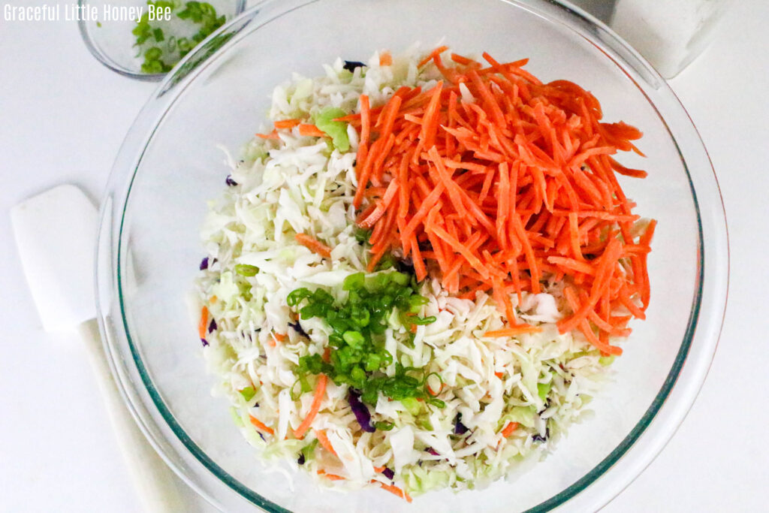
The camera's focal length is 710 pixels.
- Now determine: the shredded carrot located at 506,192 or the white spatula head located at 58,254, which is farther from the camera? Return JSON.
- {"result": "white spatula head"}
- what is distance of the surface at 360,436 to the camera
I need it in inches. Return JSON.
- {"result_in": 13.5}
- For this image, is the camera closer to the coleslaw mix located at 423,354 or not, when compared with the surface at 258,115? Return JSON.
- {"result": true}
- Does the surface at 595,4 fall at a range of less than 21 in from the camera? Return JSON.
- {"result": true}
